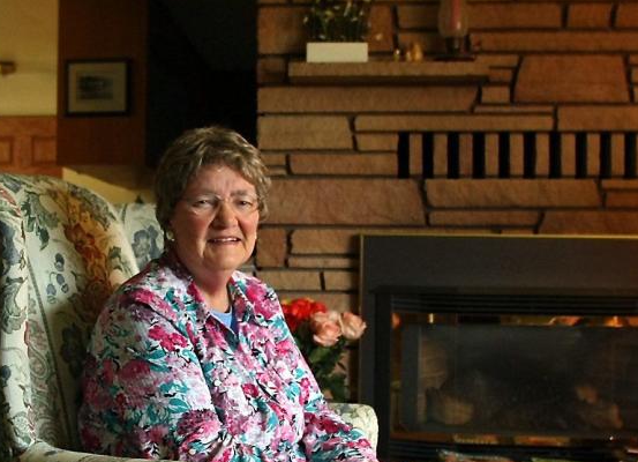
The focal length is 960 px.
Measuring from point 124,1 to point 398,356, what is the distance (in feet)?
9.64

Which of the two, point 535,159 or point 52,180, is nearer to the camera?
point 52,180

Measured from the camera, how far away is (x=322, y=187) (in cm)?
328

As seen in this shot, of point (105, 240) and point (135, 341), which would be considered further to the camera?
point (105, 240)

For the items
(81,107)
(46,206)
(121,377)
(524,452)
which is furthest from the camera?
(81,107)

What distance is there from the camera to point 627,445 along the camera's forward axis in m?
3.04

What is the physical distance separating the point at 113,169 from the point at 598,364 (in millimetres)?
3073

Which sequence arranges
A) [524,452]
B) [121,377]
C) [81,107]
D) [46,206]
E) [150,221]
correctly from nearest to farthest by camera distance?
[121,377], [46,206], [150,221], [524,452], [81,107]

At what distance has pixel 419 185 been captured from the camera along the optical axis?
3.27 m

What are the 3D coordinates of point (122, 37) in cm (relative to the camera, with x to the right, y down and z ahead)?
(-104, -101, 518)

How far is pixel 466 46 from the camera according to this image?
10.7 feet

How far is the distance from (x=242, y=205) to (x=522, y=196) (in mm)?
1779

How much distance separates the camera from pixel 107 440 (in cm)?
145

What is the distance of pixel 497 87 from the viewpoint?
10.8 feet

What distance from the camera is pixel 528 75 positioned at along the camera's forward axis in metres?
3.29

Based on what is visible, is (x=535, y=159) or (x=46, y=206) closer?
(x=46, y=206)

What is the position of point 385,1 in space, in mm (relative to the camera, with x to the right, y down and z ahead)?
(221, -762, 3345)

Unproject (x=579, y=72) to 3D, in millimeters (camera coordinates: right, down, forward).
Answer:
(856, -514, 3282)

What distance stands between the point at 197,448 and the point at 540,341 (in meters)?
1.93

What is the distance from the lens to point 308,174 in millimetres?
3286

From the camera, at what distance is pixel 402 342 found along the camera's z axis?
3121mm

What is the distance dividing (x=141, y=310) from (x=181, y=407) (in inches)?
6.7

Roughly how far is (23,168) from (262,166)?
6.19 meters
